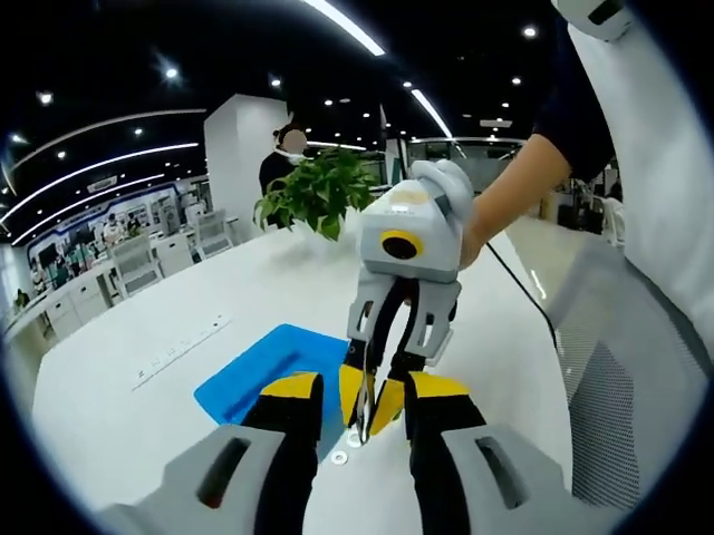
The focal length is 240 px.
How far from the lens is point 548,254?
2587 mm

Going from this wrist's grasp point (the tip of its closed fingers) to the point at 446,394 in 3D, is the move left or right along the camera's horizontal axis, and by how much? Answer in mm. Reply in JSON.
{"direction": "right", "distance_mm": 32}

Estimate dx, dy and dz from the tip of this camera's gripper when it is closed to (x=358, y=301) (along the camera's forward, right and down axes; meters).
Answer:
(0.072, -0.006, -0.031)

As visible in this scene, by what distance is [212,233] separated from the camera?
2.35 metres

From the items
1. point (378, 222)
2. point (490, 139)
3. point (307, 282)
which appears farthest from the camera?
point (490, 139)

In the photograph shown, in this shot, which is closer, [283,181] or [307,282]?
[307,282]

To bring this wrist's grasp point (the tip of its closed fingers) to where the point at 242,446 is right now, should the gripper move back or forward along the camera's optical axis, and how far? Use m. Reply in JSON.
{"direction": "back", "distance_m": 0.067}

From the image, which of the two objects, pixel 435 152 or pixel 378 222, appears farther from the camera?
pixel 435 152

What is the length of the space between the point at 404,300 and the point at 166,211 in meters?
3.41

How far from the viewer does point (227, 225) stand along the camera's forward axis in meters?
2.52

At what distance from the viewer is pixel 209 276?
0.67 m

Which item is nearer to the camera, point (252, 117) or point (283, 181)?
point (283, 181)

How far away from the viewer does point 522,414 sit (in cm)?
17.1

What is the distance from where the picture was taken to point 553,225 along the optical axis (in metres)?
3.92

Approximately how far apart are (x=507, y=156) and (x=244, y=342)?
20.211 feet

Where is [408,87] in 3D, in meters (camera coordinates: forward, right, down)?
(3.258, 0.844, -3.239)

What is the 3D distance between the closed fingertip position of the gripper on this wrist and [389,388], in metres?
0.04

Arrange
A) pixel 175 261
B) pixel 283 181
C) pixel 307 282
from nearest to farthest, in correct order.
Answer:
pixel 307 282, pixel 283 181, pixel 175 261

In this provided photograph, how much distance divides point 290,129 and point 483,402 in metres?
1.73

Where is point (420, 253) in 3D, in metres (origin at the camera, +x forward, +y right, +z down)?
(0.146, 0.037, -0.009)

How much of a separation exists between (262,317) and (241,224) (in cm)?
299.1

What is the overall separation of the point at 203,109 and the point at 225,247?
8.070 ft

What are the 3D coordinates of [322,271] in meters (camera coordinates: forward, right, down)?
(0.619, -0.103, 0.010)

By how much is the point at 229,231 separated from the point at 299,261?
7.830 ft

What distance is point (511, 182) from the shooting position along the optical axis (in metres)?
0.20

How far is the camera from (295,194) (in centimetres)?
63.8

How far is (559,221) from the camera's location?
3.72 m
